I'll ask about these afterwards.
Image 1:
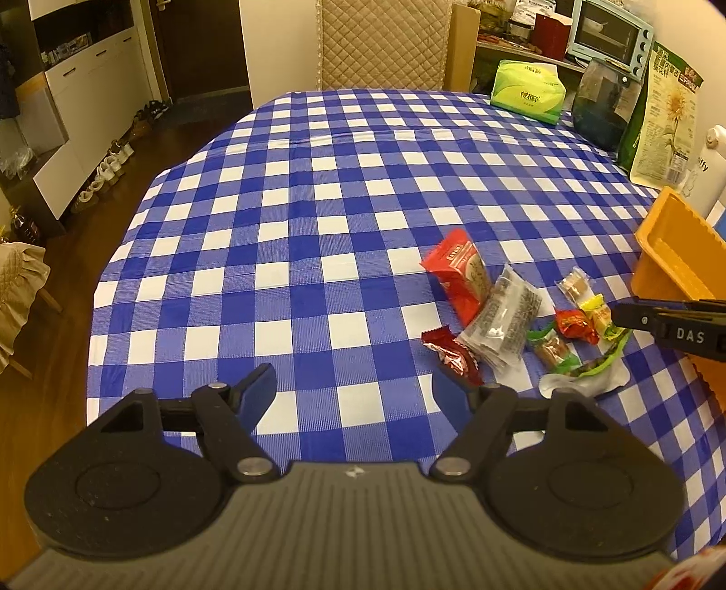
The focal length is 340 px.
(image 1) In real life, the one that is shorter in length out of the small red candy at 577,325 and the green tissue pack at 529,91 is the small red candy.
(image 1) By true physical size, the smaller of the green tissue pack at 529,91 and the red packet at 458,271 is the red packet.
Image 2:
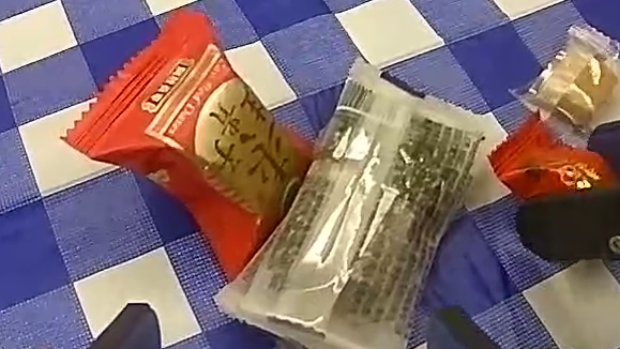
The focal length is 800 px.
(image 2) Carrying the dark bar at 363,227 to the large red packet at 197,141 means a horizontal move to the left in the frame.
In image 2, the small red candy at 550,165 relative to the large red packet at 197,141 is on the right.
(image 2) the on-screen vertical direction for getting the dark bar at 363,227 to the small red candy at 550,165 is up
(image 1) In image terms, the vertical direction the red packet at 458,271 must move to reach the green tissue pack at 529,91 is up.
